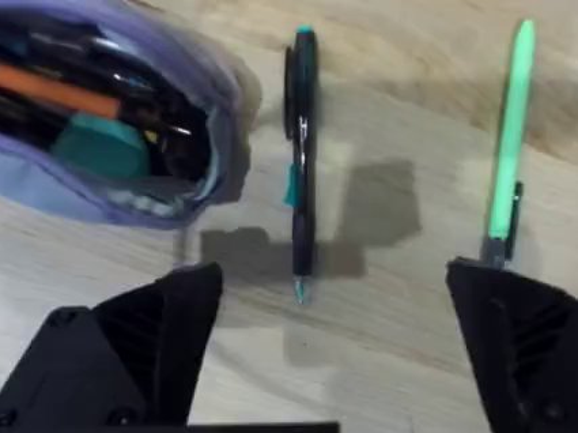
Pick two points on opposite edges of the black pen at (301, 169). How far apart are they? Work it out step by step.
Physical span ~ 14.5 cm
Edge pixels: (301, 26), (301, 301)
Span in pixels = 301 - 26 = 275 px
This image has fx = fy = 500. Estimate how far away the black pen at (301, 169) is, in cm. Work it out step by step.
Depth = focal length * physical span / span in pixels = 500 * 14.5 / 275 = 26.4 cm
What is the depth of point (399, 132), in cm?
26.8
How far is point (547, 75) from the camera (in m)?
0.265
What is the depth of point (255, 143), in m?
0.267
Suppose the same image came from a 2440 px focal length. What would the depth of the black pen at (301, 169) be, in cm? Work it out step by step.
Depth = focal length * physical span / span in pixels = 2440 * 14.5 / 275 = 128.7 cm
